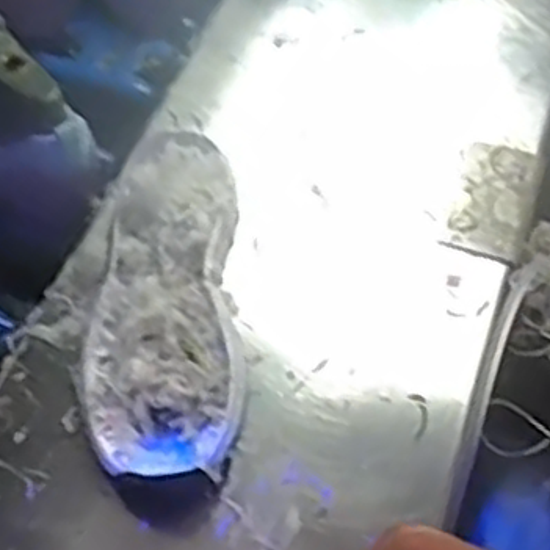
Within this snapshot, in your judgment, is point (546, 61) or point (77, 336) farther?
point (546, 61)

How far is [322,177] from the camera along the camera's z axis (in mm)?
600

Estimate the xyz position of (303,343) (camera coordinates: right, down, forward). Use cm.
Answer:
(1.6, 3.8, 54.1)

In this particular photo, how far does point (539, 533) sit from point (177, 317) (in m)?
0.267

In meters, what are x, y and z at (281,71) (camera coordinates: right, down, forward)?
(0.004, -0.136, 0.652)

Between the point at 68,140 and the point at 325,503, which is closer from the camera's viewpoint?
the point at 325,503

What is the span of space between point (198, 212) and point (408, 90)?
0.187 metres

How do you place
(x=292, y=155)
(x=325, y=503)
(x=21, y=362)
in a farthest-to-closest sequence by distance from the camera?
1. (x=292, y=155)
2. (x=21, y=362)
3. (x=325, y=503)

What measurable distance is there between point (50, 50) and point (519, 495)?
44.6 cm

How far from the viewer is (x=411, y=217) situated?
0.580 metres

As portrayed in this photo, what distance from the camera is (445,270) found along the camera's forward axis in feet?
1.845

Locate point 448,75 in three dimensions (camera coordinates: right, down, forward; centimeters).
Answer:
(11.6, -13.3, 65.1)

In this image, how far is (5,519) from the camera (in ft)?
1.590

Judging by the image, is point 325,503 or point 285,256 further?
point 285,256

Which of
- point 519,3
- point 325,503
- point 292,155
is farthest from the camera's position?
point 519,3

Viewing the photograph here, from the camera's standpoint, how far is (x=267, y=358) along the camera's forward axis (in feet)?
1.760

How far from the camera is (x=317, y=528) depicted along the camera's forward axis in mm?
478

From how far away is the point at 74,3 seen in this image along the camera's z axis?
683 mm

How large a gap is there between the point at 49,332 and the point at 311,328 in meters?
0.144

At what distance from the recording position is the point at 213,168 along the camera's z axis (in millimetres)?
560

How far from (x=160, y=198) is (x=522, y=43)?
0.285 m

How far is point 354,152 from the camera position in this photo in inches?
24.06

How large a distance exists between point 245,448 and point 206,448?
3.1cm
